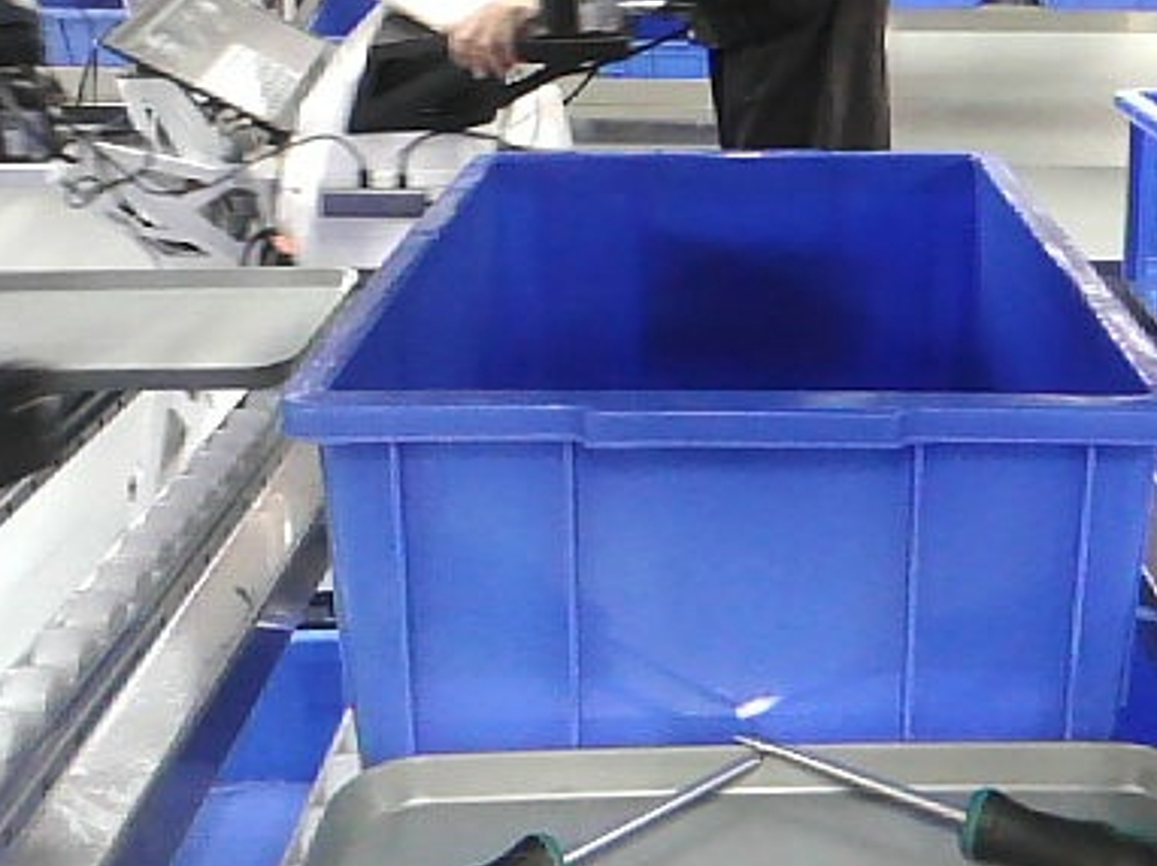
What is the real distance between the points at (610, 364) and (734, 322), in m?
0.09
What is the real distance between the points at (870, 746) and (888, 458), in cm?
12.4
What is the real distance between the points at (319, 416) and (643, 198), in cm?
47.3
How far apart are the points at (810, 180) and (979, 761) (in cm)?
48.2
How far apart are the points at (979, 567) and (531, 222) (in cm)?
51.2
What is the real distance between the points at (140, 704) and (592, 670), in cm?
20.1
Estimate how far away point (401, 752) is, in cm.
61.7
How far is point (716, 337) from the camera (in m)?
1.03
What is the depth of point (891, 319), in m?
1.03
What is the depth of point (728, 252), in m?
1.02
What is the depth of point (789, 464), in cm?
58.8
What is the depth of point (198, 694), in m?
0.65
